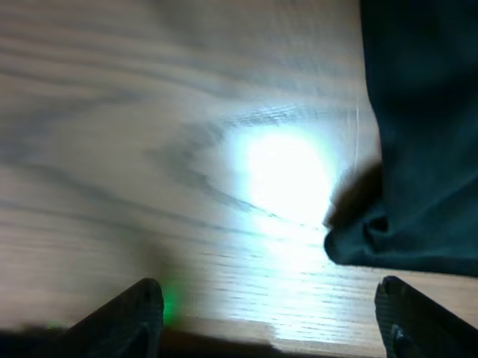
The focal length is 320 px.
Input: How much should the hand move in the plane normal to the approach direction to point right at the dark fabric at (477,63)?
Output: right by 0.089 m / up by 0.056 m
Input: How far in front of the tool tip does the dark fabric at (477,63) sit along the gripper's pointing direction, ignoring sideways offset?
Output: 0.074 m
